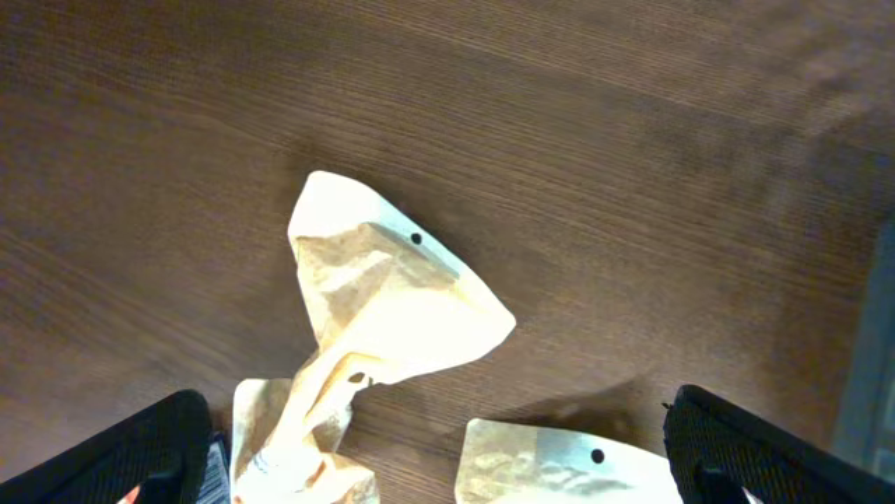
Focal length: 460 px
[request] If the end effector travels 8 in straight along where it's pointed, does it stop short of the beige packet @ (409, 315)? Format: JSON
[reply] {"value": false}
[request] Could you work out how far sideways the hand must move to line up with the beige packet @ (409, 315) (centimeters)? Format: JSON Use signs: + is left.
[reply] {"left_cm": 2}
